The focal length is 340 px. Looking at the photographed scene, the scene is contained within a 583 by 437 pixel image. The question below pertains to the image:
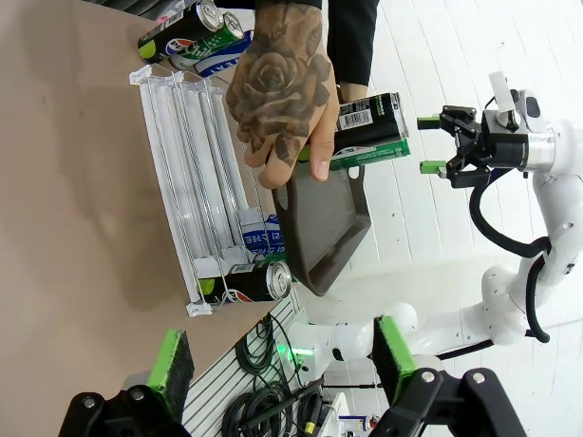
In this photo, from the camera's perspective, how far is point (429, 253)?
191.8cm

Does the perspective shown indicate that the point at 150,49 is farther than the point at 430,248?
No

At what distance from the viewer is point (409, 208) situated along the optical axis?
192.5 cm

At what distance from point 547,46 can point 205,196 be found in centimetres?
215.8

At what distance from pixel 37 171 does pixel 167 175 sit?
0.684 feet

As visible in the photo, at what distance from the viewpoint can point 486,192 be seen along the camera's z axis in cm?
176.7

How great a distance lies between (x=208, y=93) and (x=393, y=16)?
1693mm

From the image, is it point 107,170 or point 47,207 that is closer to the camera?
point 47,207

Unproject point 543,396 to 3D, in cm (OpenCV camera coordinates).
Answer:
(179.2, 125.3, 172.9)

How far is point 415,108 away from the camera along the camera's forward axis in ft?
6.035

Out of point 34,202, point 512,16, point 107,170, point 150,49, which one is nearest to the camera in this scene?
point 34,202

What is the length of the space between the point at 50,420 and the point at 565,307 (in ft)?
7.989

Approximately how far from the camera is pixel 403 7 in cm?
172.7

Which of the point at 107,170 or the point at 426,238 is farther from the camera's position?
the point at 426,238

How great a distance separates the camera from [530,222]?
1694 millimetres

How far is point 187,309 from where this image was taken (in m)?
0.491

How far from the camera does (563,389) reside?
1.660m

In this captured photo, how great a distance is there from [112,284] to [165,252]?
0.106 m

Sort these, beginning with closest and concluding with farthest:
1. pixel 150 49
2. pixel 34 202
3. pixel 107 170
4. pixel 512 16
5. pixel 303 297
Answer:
pixel 34 202
pixel 107 170
pixel 150 49
pixel 512 16
pixel 303 297

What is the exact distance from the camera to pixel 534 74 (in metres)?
1.545

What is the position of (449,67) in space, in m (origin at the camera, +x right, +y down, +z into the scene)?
(0.914, -0.874, 1.722)

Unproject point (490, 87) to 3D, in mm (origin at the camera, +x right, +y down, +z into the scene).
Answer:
(1147, -758, 1663)

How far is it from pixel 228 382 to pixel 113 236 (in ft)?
1.719
